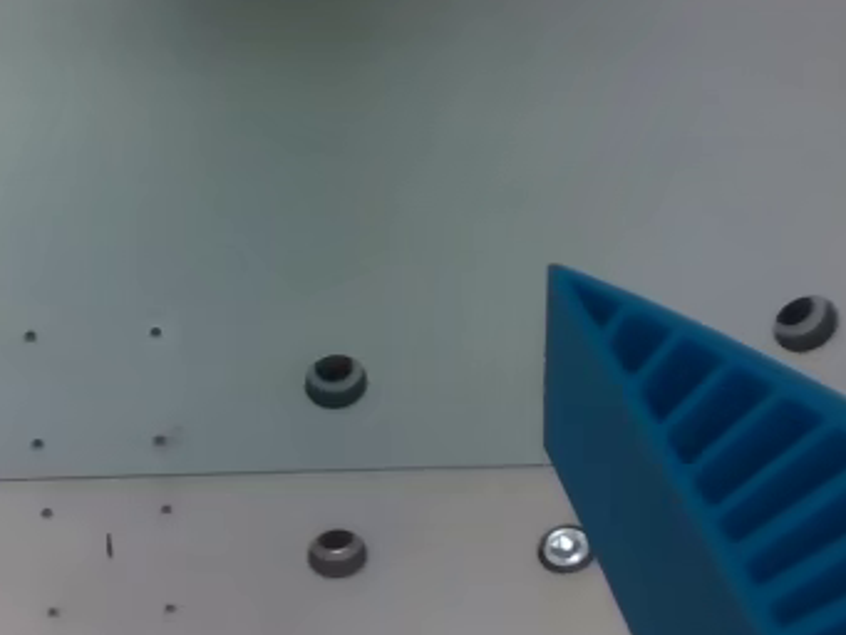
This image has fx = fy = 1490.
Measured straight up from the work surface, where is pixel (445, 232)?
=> About 0.0 centimetres.
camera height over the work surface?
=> About 38.8 centimetres.
